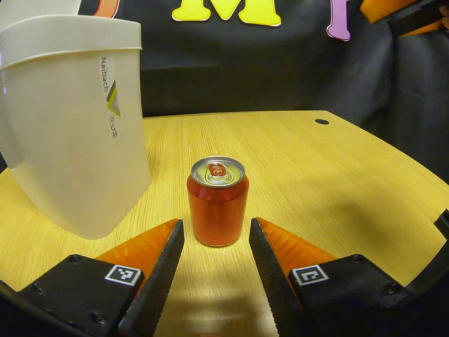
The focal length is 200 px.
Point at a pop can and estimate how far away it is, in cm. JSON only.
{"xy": [217, 202], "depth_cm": 16.1}
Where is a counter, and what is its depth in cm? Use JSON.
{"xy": [357, 176], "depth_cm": 32.8}
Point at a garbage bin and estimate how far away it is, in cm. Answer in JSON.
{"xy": [66, 119], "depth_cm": 13.1}
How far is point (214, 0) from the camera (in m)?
0.431
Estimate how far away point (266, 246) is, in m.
0.101
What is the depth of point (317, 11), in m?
0.489
